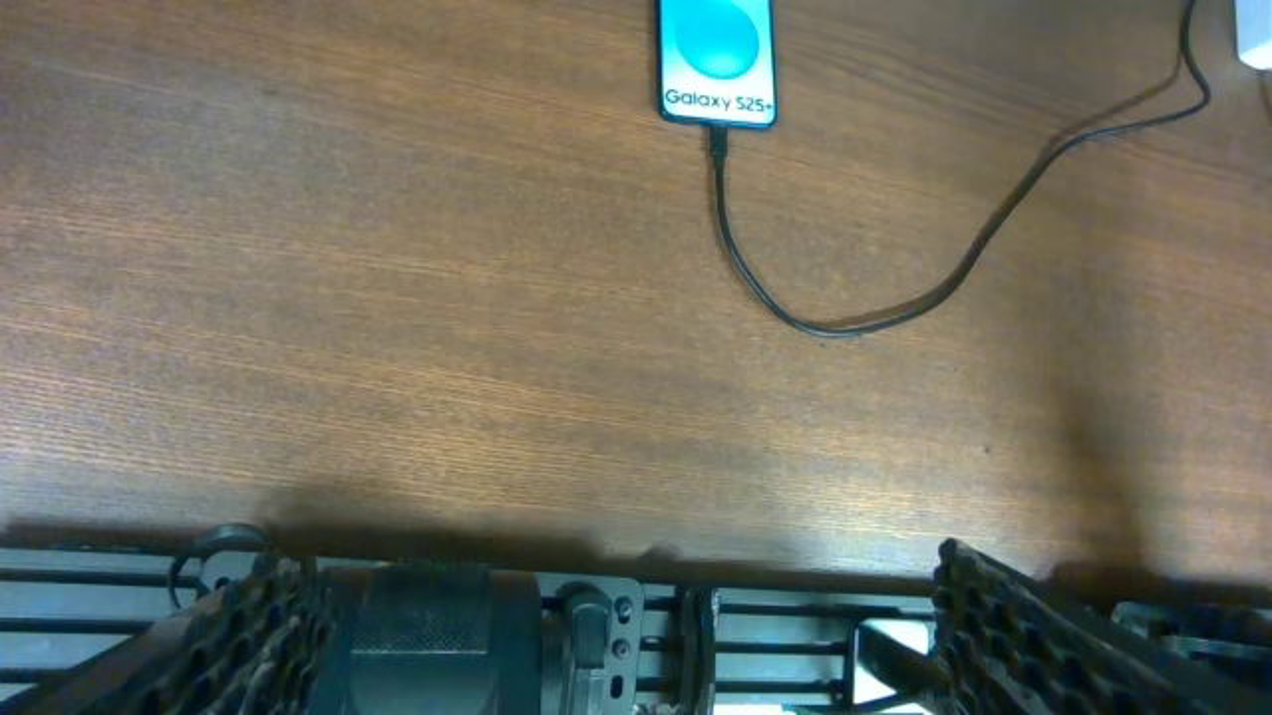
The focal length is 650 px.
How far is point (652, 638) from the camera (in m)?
0.34
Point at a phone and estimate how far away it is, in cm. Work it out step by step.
Location: (718, 60)
Edge pixels: (660, 64), (774, 64)
Span in pixels = 774 - 660 = 114 px
Real span ≈ 7.3 cm
Depth = focal length * real span / span in pixels = 650 * 7.3 / 114 = 41.6 cm
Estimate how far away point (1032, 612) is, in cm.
7.6
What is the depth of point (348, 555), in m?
0.32
